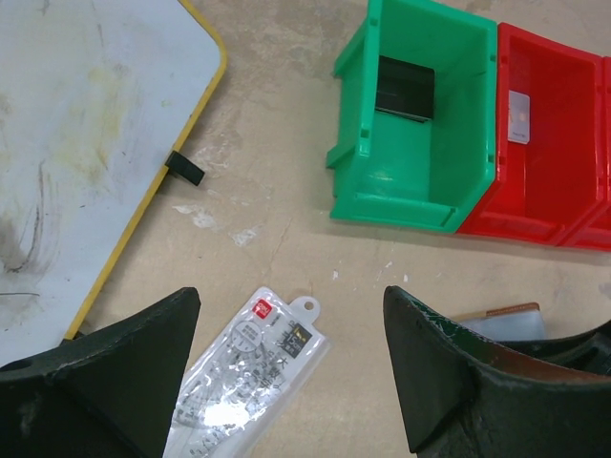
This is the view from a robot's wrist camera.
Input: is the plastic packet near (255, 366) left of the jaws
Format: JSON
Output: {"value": true}
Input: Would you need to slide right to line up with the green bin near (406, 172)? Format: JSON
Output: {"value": true}
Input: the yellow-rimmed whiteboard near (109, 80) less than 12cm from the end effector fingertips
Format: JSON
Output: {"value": false}
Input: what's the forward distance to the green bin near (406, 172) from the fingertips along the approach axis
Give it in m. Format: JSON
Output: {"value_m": 0.209}
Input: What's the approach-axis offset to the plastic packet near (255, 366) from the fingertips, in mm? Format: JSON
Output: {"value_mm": 42}
